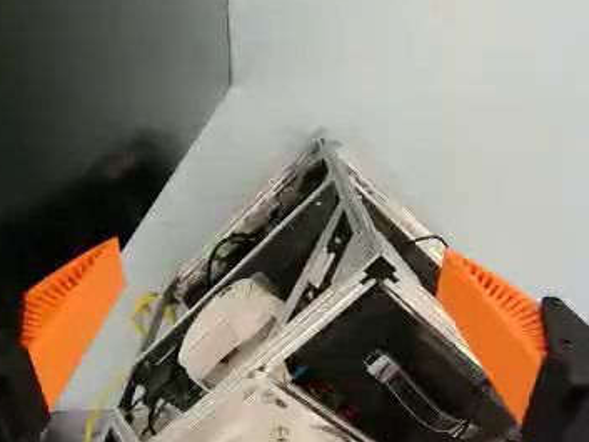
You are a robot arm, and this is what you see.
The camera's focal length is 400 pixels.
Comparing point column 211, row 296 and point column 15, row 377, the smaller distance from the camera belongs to point column 15, row 377.
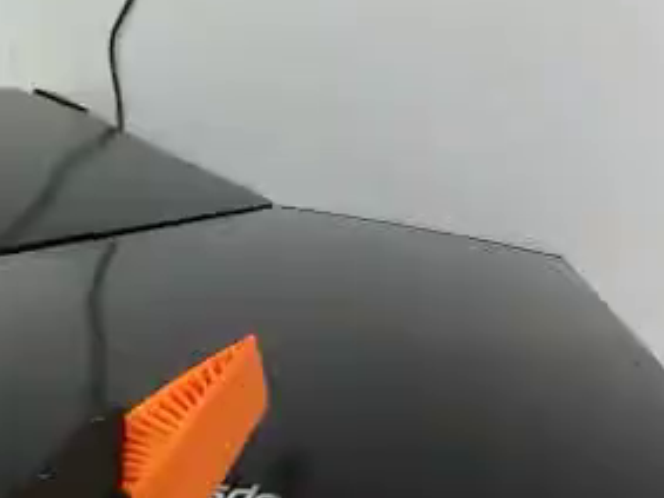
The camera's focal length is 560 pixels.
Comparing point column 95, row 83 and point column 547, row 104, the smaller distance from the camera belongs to point column 547, row 104.
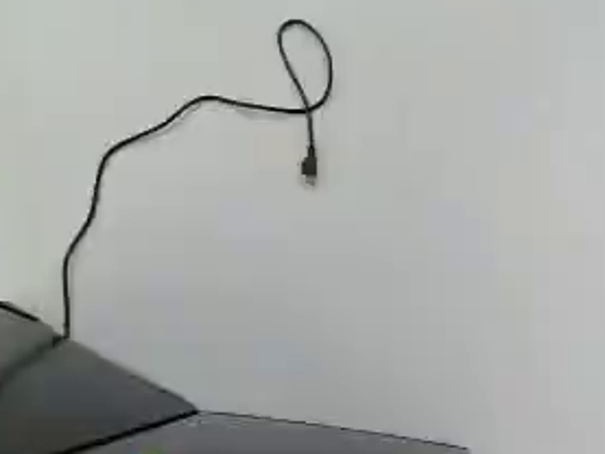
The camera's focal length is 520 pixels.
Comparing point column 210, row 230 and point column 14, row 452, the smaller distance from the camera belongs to point column 14, row 452.
